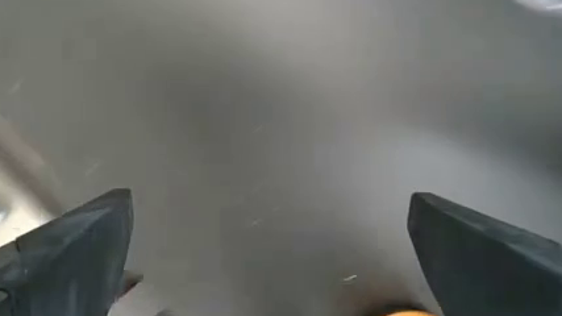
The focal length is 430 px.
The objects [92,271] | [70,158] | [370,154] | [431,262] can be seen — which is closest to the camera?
[92,271]

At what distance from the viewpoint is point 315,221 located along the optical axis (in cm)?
28.2

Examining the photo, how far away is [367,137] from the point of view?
27.1 centimetres

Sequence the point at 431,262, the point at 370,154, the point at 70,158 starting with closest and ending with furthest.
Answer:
the point at 431,262 → the point at 70,158 → the point at 370,154

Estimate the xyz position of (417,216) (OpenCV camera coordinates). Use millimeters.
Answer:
(33, 14, 108)

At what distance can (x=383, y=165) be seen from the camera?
278mm

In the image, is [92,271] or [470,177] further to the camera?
[470,177]

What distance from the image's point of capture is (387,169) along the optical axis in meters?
0.279

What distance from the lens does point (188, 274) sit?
0.280 meters

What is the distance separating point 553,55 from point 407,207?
0.413 feet

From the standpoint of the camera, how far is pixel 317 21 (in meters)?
0.247

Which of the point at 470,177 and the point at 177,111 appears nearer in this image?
the point at 177,111

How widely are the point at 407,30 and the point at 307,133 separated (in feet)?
0.275

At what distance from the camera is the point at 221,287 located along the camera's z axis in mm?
286

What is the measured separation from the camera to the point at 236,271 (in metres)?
0.285

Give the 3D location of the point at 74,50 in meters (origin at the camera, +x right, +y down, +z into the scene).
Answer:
(-0.120, -0.062, 0.232)

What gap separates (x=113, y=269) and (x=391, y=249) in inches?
9.16

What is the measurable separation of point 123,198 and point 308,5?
0.602 feet

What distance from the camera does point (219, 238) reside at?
27.6 centimetres

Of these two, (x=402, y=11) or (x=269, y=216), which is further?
(x=269, y=216)

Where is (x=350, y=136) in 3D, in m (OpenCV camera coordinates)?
(0.042, -0.014, 0.270)

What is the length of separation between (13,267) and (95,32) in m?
0.203

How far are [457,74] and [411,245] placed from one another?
0.372 ft
